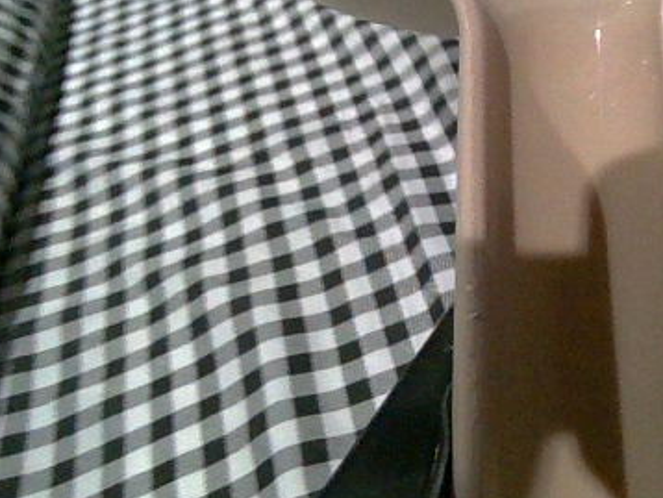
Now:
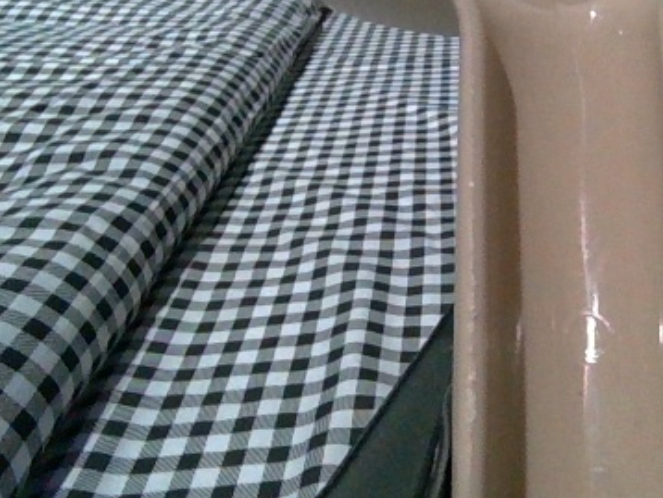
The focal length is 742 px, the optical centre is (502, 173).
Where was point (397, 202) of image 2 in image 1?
[271, 164]
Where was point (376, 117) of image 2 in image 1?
[202, 26]
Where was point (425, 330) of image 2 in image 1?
[378, 380]
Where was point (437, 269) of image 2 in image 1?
[362, 265]
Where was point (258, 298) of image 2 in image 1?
[127, 394]
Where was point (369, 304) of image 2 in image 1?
[288, 366]
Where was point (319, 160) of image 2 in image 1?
[144, 122]
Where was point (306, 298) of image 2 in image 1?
[196, 375]
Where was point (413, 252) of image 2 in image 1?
[320, 245]
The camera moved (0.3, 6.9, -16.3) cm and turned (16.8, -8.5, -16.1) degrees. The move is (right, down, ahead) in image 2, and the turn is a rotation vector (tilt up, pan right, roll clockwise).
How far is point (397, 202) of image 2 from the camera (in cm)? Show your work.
Same point in image 1: (271, 164)
Lens distortion: small
With the camera's turn undone = (271, 164) rotated by (-16.8, 8.5, 16.1) degrees = (363, 332)
Disparity in y = 332 - 202 = 130 px
Pixels from centre = 332 - 173 = 159 px
Depth = (focal length * move down - pixels from centre * move ahead) / disparity = (742 * 6.9 - 159 * (-16.3)) / 130 = (5119.8 - (-2591.7)) / 130 = 7711.5 / 130 = 59.3 cm
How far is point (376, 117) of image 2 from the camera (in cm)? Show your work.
Same point in image 1: (202, 26)
Lens distortion: small
With the camera's turn undone = (202, 26) rotated by (-16.8, 8.5, 16.1) degrees = (348, 188)
Disparity in y = 188 - 117 = 71 px
Pixels from centre = 188 - 173 = 15 px
Depth = (focal length * move down - pixels from centre * move ahead) / disparity = (742 * 6.9 - 15 * (-16.3)) / 71 = (5119.8 - (-244.5)) / 71 = 5364.3 / 71 = 75.6 cm
